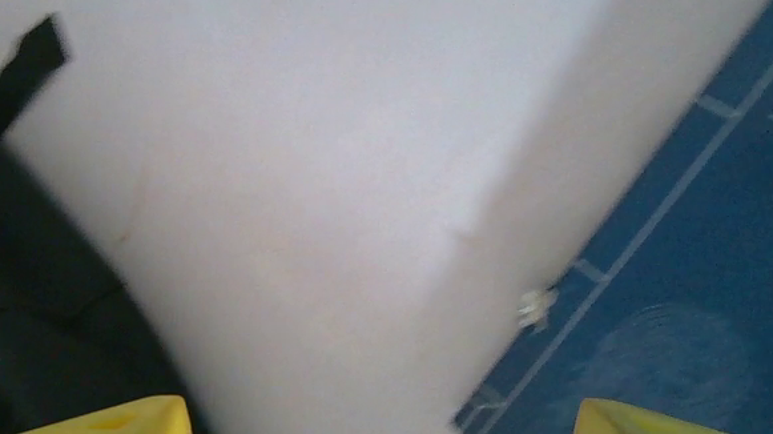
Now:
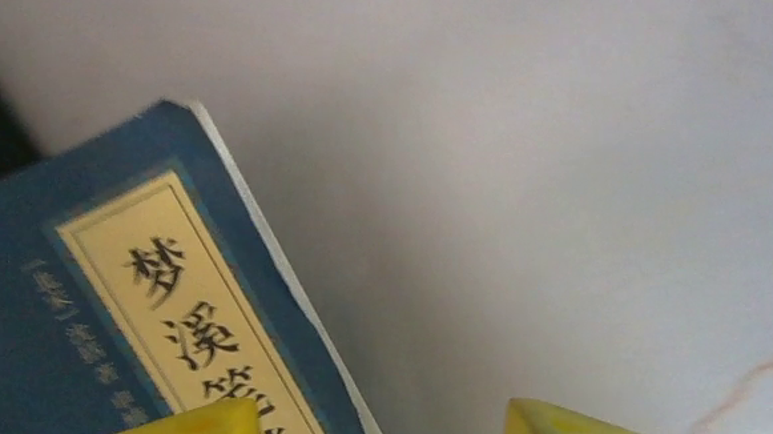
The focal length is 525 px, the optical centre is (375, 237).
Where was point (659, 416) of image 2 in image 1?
out of view
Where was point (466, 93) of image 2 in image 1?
[488, 198]
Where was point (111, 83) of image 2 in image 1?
[154, 208]
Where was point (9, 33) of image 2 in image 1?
[54, 171]
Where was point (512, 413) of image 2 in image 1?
on the gripper
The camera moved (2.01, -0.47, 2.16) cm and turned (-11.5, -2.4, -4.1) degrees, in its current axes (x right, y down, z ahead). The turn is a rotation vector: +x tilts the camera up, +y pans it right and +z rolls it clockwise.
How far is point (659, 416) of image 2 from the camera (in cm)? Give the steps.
In image 1: out of view, so can't triangulate
Depth by eye ≈ 12.9 cm
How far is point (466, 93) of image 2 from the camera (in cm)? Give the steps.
In image 1: (488, 198)
Lens distortion: small
Corrected for the turn = (488, 198) rotated by (11.5, 2.4, 4.1) degrees = (522, 98)
Shift in x = 522 − 466 = 56 px
Pixels from centre = 522 − 375 = 147 px
Depth = (focal length × move right − pixels from centre × move ahead) ÷ shift = (525 × 2.01 − 147 × 2.16) ÷ 56 = (1055.25 − 317.52) ÷ 56 = 737.73 ÷ 56 = 13.2 cm
